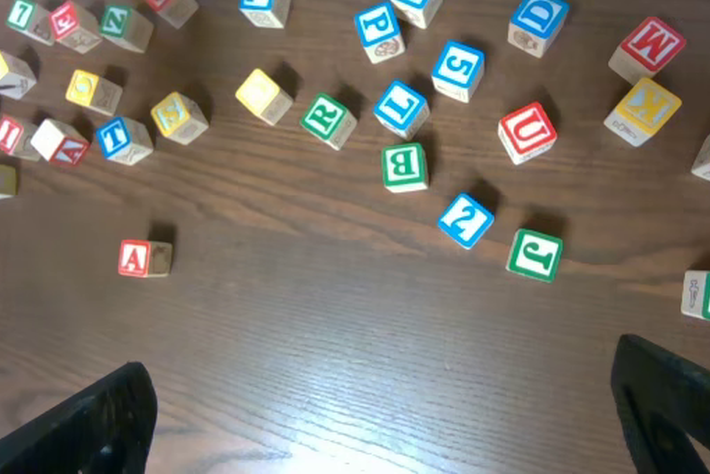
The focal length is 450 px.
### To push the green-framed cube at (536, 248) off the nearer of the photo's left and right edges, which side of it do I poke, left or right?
left

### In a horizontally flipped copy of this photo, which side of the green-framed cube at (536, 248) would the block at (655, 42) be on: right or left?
left

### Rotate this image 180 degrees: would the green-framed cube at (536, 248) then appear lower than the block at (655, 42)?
no

